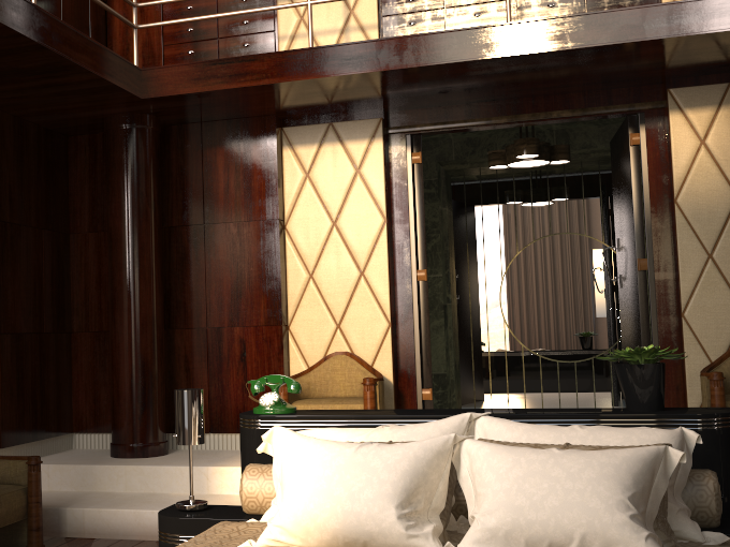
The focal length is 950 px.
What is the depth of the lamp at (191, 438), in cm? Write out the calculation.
Opposite edges: (191, 388), (191, 511)
Real span ~ 40.4 cm
Apparent span = 511 - 388 = 123 px
Depth = focal length * real span / apparent span = 950 * 40.4 / 123 = 312.0 cm
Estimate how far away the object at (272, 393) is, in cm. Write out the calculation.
Opposite edges: (246, 388), (301, 388)
Real span ~ 19.1 cm
Apparent span = 301 - 246 = 55 px
Depth = focal length * real span / apparent span = 950 * 19.1 / 55 = 329.9 cm
